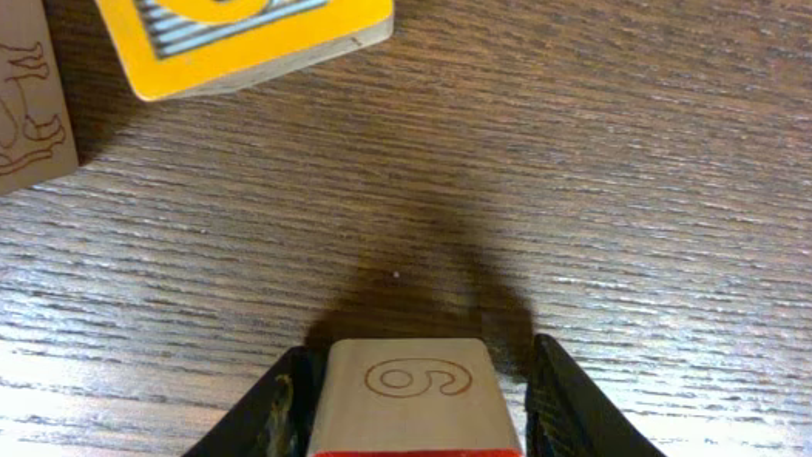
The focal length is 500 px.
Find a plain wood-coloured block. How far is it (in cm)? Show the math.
Location: (412, 416)
Opposite edges: (318, 406), (505, 406)
Size in the image = 505 − 318 = 187 px
Real size ≈ 3.1 cm
Distance from the camera = focal length × real size ÷ size in the image = 500 × 3.1 ÷ 187 = 8.3 cm
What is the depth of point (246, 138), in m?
0.09
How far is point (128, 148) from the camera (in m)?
0.09
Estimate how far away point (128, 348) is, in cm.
9.8
